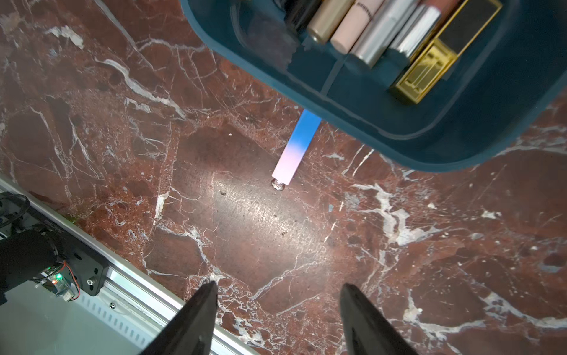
Give the straight-line distance between the marble and the tool tip.
Looks like 24.2 centimetres.
